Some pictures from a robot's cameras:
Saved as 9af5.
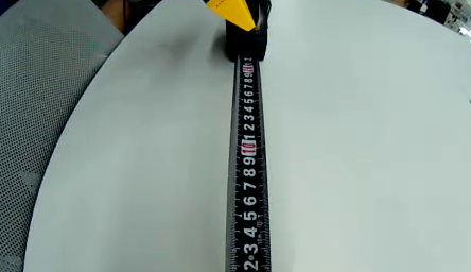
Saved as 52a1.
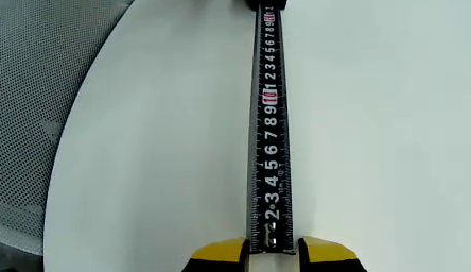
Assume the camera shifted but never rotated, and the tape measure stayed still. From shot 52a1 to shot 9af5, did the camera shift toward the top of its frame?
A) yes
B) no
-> A) yes
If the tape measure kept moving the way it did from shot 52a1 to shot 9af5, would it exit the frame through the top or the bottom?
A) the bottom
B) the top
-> A) the bottom
